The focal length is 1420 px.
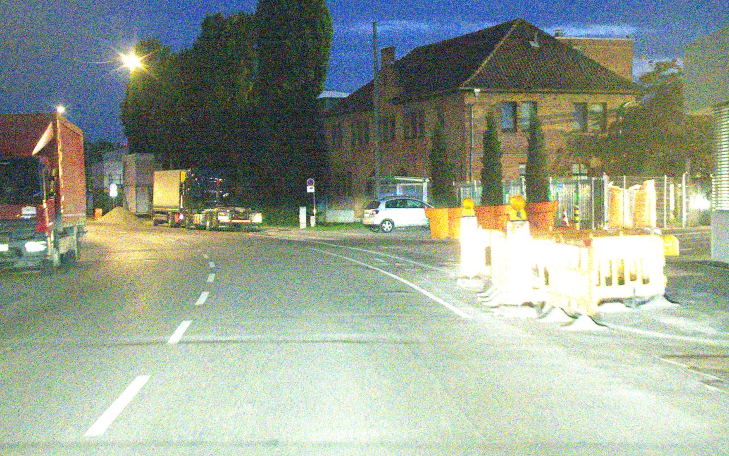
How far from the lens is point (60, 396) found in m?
11.1

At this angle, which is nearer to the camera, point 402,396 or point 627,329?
point 402,396

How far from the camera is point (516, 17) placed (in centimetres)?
7691

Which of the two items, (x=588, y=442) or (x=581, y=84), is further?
(x=581, y=84)

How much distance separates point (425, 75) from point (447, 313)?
200 feet

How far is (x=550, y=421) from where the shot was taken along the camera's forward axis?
32.5ft

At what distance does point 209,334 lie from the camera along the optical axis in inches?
642

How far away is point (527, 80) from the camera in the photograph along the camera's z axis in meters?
70.5

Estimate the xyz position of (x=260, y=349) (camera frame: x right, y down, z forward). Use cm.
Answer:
(-108, 125, 1466)

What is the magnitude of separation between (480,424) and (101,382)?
12.3 ft

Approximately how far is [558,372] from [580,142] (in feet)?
197

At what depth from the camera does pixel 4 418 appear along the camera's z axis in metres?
10.1

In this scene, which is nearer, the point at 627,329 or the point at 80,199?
the point at 627,329

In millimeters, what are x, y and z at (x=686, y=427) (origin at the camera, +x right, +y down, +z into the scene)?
(2204, 1356, 9706)

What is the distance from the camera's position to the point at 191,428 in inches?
377

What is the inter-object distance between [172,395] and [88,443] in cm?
219

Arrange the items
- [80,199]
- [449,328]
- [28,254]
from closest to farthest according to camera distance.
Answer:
[449,328]
[28,254]
[80,199]

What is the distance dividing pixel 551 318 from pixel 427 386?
7.55 metres

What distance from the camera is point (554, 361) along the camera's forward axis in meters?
13.6

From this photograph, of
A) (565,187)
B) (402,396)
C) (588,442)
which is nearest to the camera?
(588,442)

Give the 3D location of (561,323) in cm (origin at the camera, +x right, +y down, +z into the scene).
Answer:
(255, 122, 1831)

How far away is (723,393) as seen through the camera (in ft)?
37.9

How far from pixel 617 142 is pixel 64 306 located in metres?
50.1
